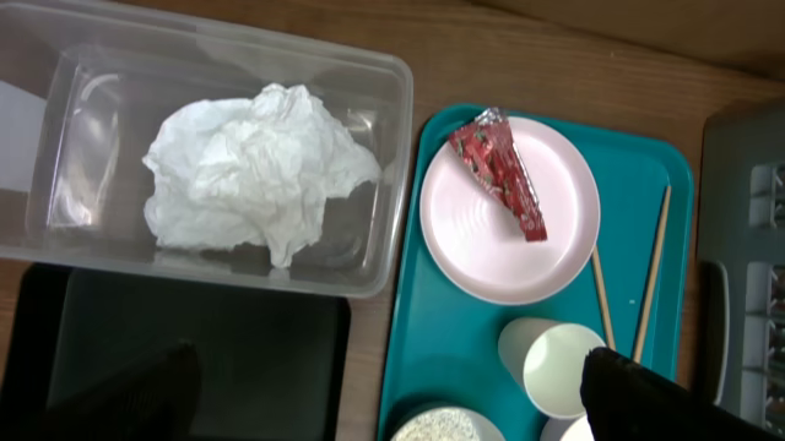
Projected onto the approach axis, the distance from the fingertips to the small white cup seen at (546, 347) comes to 6.9 inches.
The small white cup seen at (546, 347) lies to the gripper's right.
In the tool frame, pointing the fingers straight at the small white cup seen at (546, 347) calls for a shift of 4.9 inches right and 6.4 inches down.
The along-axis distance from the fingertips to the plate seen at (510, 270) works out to 10.7 inches.
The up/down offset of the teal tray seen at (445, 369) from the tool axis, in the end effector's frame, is 9.2 inches down.
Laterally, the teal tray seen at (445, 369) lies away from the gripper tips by 2.1 inches right.
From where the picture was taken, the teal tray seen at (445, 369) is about 15.6 inches away.
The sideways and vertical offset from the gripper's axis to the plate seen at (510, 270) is 4.7 inches right and 5.9 inches down.
